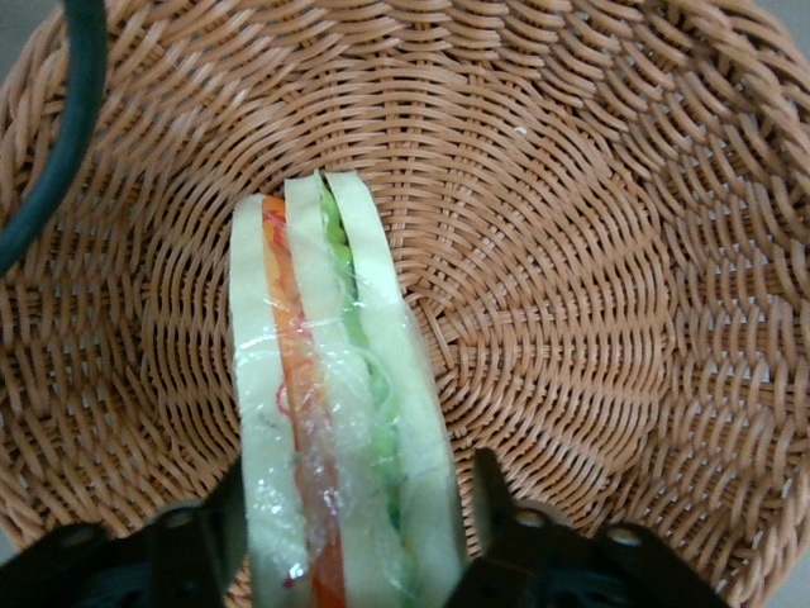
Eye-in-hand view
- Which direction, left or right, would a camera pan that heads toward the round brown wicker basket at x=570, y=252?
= right
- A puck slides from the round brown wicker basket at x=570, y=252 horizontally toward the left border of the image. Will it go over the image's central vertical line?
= yes
